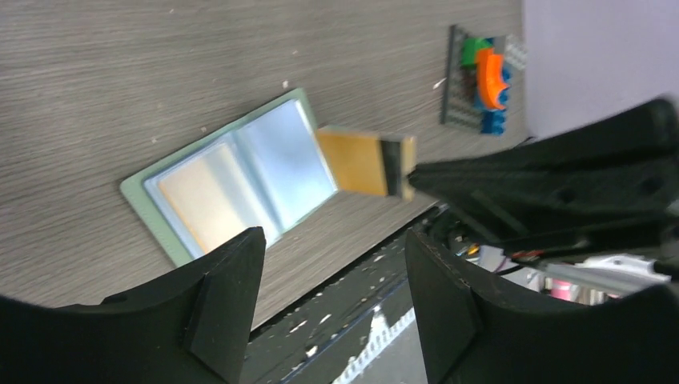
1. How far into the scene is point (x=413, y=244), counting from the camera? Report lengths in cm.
That's 13.3 cm.
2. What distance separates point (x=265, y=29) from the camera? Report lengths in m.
Close to 0.272 m.
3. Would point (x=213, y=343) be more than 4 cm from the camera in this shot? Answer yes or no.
yes
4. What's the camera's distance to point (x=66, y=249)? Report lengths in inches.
Around 8.0 in.
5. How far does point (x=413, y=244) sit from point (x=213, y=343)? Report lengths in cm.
I'd say 7.7 cm.
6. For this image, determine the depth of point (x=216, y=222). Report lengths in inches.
That's 10.0 in.
